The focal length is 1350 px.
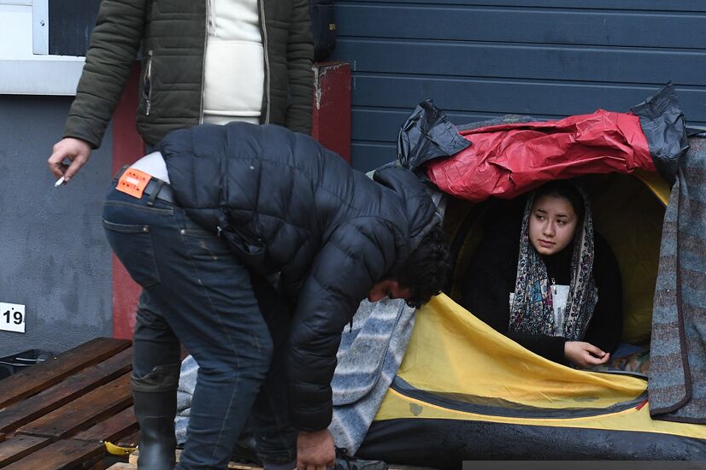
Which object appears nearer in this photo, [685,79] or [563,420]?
[563,420]

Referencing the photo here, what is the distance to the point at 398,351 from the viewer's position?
4.43 metres

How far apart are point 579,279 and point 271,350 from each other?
4.62 ft

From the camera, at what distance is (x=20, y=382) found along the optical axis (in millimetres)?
5201

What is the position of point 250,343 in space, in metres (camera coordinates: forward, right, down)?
(3.57, -0.27, 0.29)

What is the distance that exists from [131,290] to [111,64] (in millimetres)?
1640

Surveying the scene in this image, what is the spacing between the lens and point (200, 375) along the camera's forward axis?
364 cm

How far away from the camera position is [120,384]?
5174mm

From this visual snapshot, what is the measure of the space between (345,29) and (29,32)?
1316 mm

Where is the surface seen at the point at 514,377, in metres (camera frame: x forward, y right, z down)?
(4.41, 0.53, 0.47)

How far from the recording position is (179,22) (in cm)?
417

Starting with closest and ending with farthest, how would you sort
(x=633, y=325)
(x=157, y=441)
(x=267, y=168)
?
(x=267, y=168) → (x=157, y=441) → (x=633, y=325)

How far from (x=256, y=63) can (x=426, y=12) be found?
1616 millimetres

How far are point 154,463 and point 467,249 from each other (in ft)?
4.78

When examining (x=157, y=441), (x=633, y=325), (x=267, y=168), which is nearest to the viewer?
(x=267, y=168)

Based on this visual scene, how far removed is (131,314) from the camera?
18.6 ft

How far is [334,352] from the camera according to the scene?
135 inches

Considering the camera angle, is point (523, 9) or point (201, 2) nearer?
point (201, 2)

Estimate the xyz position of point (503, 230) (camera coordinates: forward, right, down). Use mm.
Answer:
(4695, 528, -16)

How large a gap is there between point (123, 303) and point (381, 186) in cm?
241

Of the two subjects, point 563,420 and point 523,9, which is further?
point 523,9

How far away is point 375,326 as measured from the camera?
445 cm

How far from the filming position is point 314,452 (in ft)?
11.8
